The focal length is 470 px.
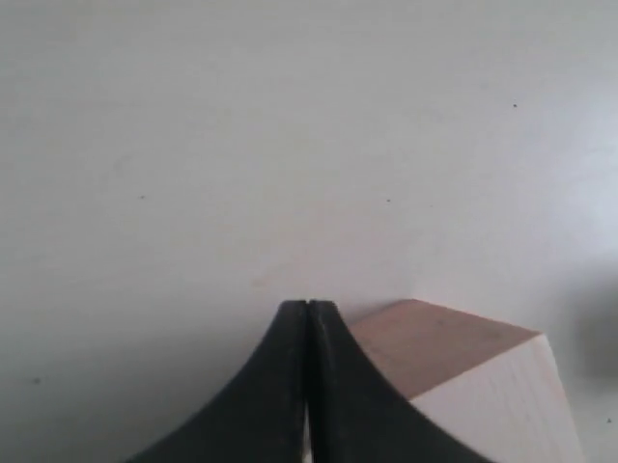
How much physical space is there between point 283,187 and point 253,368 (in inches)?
4.86

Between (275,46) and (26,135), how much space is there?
0.103m

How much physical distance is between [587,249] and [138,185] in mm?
219

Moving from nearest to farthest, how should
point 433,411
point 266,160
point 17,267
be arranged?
1. point 433,411
2. point 17,267
3. point 266,160

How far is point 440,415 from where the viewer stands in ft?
0.426

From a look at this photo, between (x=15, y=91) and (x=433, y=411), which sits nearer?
(x=433, y=411)

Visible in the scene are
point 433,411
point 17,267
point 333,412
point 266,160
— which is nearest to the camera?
point 333,412

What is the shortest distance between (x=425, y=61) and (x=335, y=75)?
0.046 m

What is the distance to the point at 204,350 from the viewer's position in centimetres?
18.8

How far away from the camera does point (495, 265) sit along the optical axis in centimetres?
22.9

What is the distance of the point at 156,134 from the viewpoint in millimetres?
188

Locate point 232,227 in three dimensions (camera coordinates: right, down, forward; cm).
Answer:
(-3.1, 0.7, 19.4)

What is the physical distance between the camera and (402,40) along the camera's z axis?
0.221 meters

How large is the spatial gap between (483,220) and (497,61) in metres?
0.079

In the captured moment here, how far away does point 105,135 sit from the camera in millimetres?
182

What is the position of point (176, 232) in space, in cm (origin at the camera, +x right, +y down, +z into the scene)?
(-5.2, 0.9, 18.8)

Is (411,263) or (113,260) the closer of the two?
(113,260)

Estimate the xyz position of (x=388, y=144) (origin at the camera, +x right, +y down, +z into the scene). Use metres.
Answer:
(0.037, -0.030, 0.217)

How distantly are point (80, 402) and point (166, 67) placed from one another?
13.1 cm

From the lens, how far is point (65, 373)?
0.570 feet

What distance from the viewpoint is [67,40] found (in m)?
0.181

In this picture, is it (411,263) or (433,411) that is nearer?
(433,411)

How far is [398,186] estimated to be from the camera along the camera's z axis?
217 millimetres
